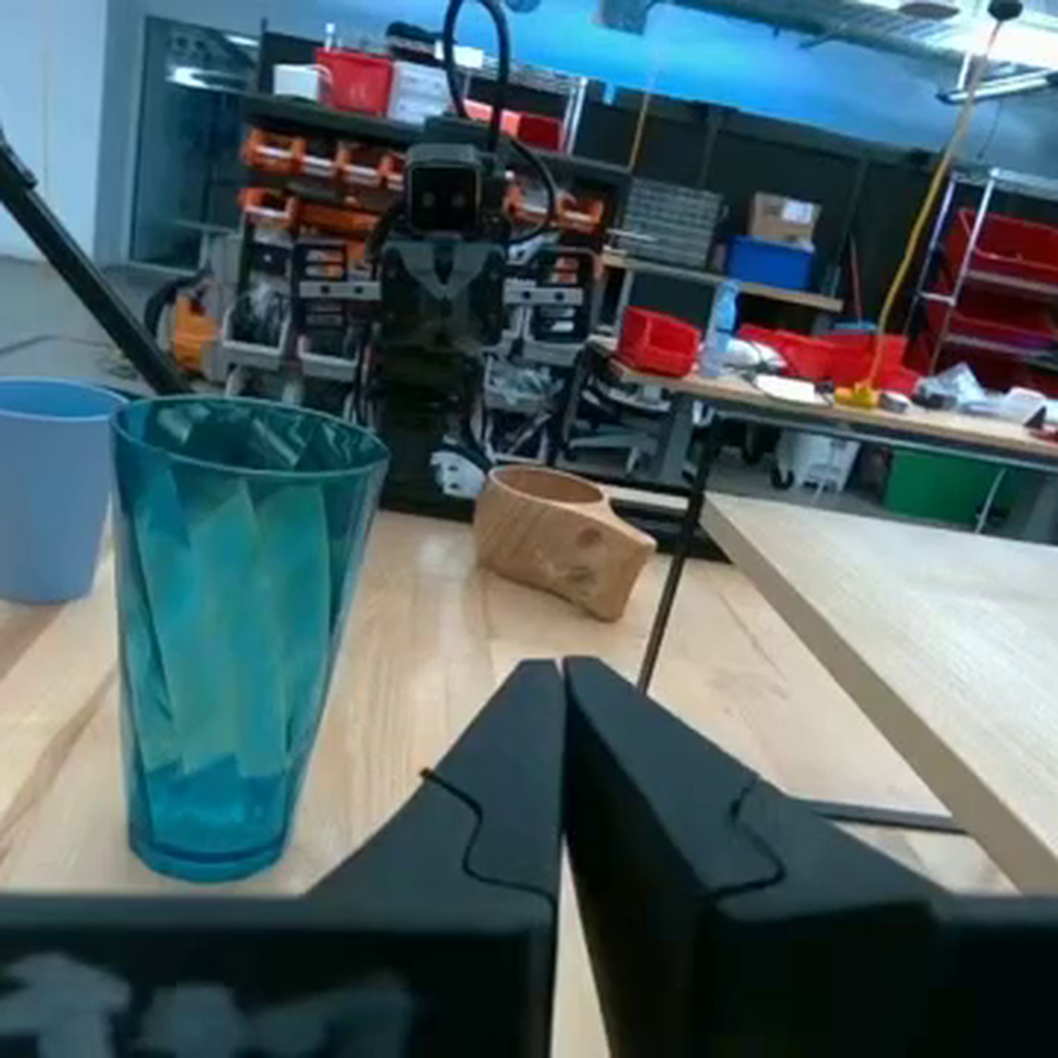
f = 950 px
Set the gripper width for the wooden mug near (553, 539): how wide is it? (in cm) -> 12.0 cm.
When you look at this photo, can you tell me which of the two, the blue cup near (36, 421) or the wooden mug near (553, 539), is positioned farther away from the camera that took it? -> The wooden mug.
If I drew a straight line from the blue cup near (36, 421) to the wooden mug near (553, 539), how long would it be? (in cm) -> 32.3 cm.
